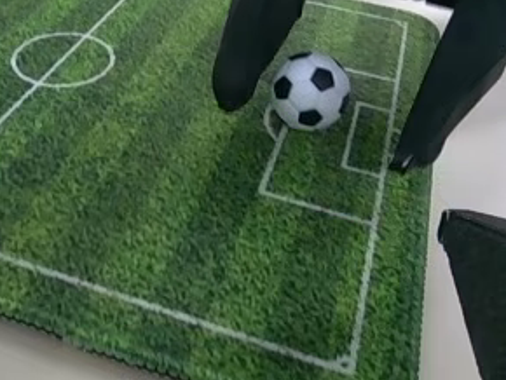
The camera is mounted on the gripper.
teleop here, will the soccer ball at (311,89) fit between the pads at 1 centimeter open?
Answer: Nope.
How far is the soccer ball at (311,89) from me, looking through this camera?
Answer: Looks like 0.198 meters.
